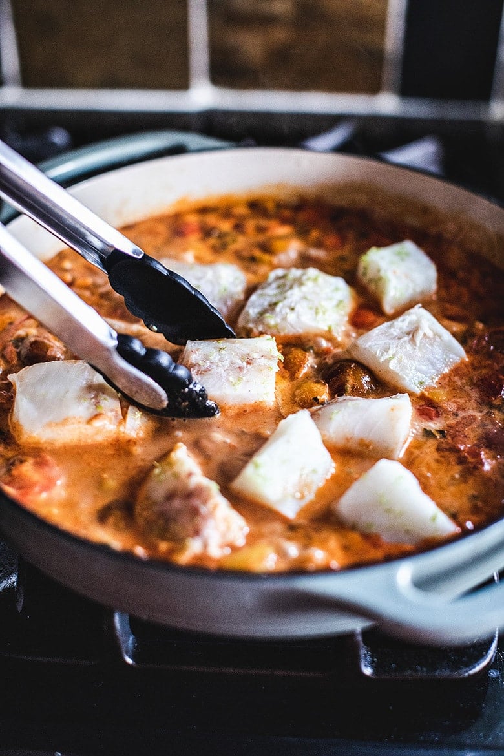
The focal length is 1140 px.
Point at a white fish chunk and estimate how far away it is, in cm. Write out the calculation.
Pixel: (68, 405)
Opposite edges: (15, 396), (143, 420)
Apparent size = sqrt((143 - 15)**2 + (420 - 396)**2) = 130 px
Physical size ~ 6.0 cm
Depth = focal length * physical size / apparent size = 1140 * 6.0 / 130 = 52.6 cm
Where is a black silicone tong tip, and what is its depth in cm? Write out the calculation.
Pixel: (164, 299)
Opposite edges: (106, 260), (231, 337)
Apparent size = sqrt((231 - 106)**2 + (337 - 260)**2) = 147 px
Physical size ~ 7.1 cm
Depth = focal length * physical size / apparent size = 1140 * 7.1 / 147 = 55.1 cm
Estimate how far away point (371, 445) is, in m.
0.528
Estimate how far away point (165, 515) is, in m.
0.482
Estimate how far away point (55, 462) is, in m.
0.518
